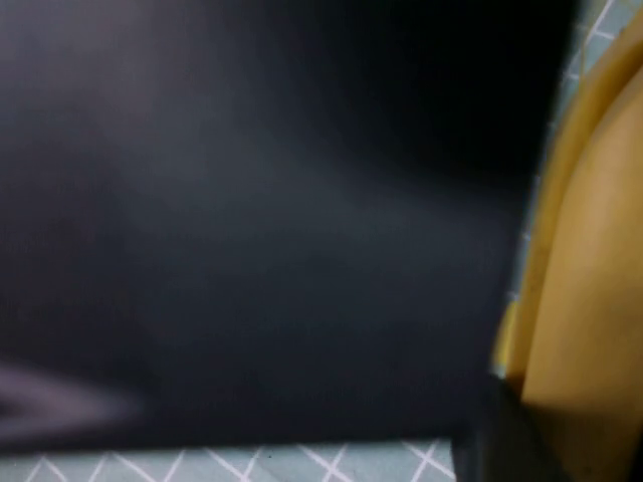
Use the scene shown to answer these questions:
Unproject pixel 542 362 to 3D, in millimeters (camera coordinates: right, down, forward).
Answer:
(36, 17, 98)

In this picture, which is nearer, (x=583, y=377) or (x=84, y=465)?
(x=583, y=377)

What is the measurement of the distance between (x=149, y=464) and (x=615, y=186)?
1.367ft

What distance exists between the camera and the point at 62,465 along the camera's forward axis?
0.452 metres

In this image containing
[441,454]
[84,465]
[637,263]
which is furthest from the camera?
[84,465]

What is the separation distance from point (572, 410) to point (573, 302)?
1.7 cm

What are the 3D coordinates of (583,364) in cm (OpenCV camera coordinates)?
(4.1, 1.7, 9.4)

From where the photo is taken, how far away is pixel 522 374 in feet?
0.334

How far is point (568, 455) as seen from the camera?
98mm

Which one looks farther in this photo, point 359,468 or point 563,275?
point 359,468

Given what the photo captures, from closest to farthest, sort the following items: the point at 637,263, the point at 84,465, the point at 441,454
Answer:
1. the point at 637,263
2. the point at 441,454
3. the point at 84,465

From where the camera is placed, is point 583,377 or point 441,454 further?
point 441,454

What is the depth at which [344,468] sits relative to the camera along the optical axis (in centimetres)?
39.7

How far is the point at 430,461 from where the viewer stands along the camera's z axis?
0.384 metres

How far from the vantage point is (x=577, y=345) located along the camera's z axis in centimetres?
9.4

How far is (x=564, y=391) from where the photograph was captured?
96mm

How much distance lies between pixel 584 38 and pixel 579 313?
15.91 inches

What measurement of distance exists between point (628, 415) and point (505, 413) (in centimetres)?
1.9

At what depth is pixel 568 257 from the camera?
9.2 centimetres

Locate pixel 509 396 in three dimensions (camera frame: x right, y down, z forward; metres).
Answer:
(0.032, 0.024, 0.103)

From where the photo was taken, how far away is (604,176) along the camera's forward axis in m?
0.086
